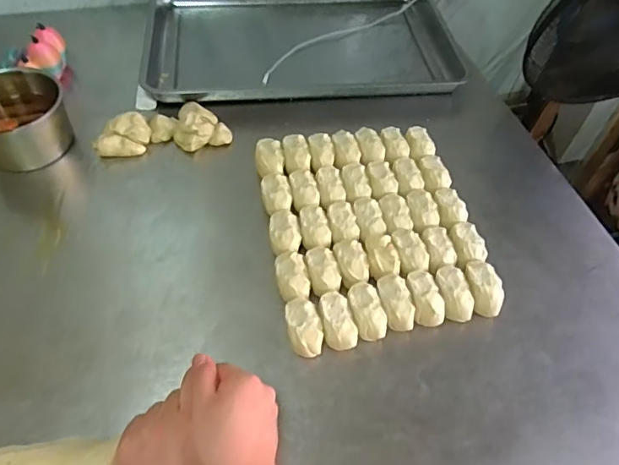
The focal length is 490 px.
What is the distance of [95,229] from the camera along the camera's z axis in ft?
2.472

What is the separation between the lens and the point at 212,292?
66.6 cm

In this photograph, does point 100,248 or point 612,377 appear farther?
point 100,248

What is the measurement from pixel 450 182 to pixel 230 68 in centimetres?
66.5

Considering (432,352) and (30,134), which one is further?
(30,134)

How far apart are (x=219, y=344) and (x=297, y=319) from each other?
106 millimetres

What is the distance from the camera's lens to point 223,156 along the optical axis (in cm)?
83.7

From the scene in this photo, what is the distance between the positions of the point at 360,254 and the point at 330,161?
19.1 centimetres

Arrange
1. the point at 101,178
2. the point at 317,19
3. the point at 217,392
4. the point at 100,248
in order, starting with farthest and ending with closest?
1. the point at 317,19
2. the point at 101,178
3. the point at 100,248
4. the point at 217,392

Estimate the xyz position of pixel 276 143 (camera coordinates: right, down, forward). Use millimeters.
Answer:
(-54, -145, 798)

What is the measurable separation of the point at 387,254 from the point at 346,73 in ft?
1.793

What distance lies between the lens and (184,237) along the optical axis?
73.2 centimetres

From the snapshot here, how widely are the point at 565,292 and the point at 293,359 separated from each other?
39.4cm

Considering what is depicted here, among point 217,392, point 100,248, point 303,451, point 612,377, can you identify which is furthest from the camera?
point 100,248

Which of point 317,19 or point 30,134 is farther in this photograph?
point 317,19

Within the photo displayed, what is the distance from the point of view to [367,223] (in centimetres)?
70.6

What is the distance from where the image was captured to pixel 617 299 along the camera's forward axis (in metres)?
0.671

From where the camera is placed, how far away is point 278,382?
1.946 feet

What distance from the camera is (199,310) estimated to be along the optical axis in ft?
2.137

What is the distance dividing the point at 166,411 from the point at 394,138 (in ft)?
1.774

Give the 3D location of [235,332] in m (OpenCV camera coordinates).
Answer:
(-0.095, 0.128, 0.629)

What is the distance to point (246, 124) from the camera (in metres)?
0.877

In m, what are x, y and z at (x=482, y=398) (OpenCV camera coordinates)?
(0.207, 0.199, 0.583)
